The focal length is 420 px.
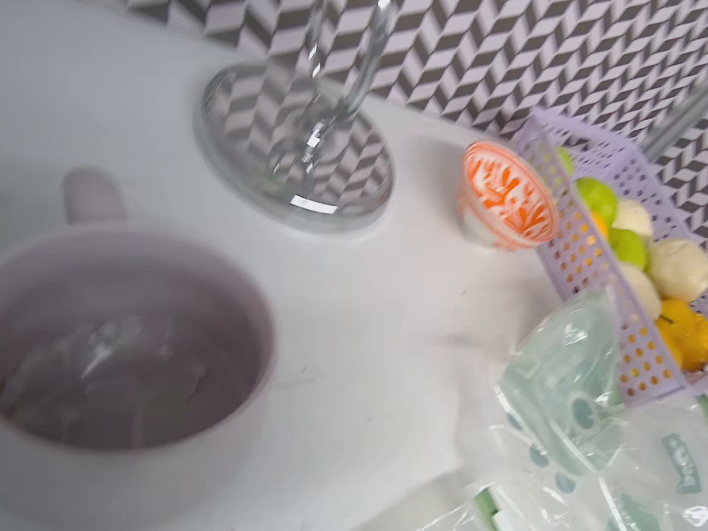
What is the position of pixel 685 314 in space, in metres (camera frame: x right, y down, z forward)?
(0.370, 0.048, 0.389)

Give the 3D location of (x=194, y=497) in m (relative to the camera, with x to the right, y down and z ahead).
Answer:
(-0.070, 0.101, 0.211)

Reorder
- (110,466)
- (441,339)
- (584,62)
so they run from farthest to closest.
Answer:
(584,62), (441,339), (110,466)

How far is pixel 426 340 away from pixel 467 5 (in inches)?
12.82

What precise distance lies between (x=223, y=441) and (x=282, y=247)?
164 mm

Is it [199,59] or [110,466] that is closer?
[110,466]

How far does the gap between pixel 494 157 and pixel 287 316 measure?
0.25 metres

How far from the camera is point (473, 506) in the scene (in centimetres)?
26.2

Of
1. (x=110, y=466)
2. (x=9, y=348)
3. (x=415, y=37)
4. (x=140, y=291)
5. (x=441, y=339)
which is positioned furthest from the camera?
(x=415, y=37)

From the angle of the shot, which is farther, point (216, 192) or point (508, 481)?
point (216, 192)

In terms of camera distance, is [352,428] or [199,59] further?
[199,59]

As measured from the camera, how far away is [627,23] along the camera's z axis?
0.47 meters

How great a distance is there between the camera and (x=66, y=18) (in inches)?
14.76

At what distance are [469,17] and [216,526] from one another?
1.518 feet

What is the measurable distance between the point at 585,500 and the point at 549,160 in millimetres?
311

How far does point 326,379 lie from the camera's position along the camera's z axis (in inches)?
10.98

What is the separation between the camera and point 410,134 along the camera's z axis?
0.47 meters

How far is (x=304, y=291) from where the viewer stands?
1.015 feet

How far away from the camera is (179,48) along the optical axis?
0.40 meters

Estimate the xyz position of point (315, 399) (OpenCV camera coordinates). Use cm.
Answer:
(-2.1, 7.9, 27.0)

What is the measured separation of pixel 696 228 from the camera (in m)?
0.59

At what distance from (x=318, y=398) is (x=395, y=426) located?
5.4 cm

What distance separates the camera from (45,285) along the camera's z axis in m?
0.19
